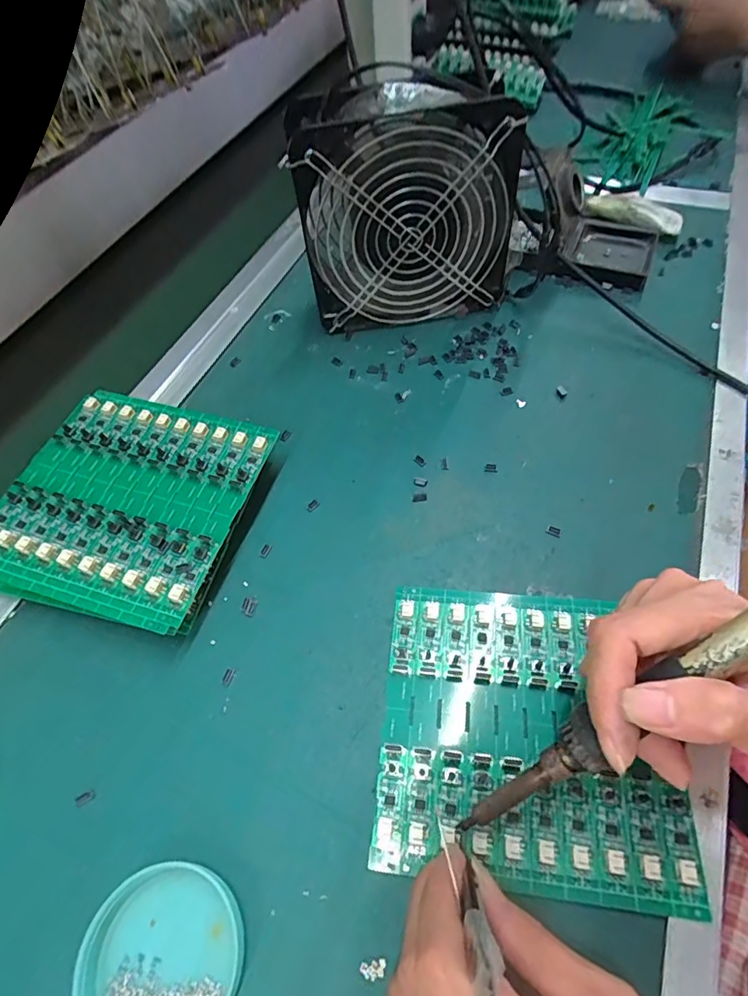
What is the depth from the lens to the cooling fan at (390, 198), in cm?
37.7
